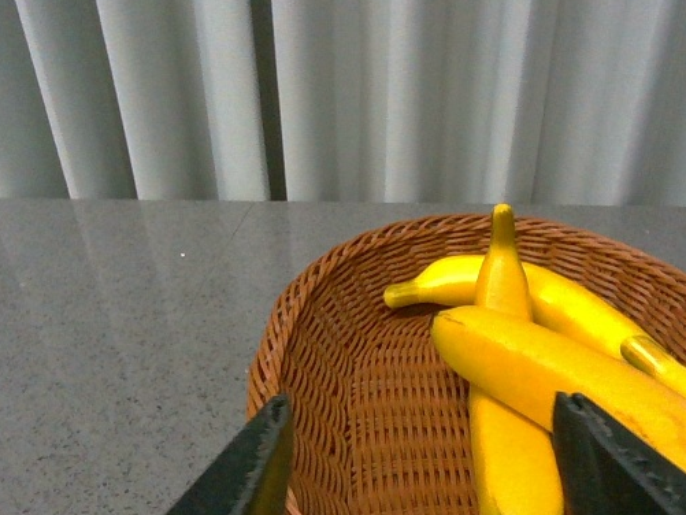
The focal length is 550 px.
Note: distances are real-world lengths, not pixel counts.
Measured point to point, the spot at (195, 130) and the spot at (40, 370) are 14.3 in apart.
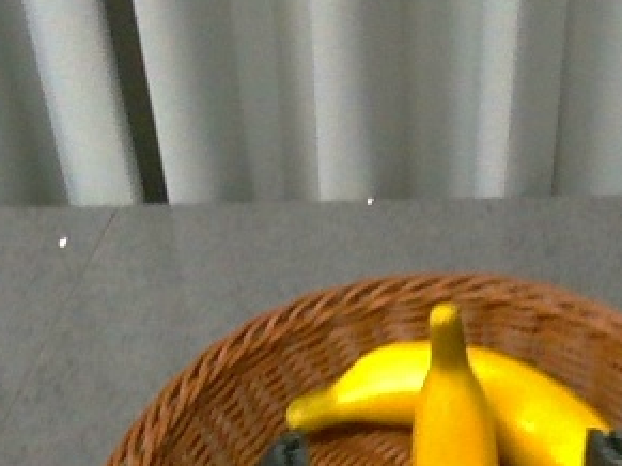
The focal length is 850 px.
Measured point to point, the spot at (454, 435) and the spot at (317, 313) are 4.0 in apart.
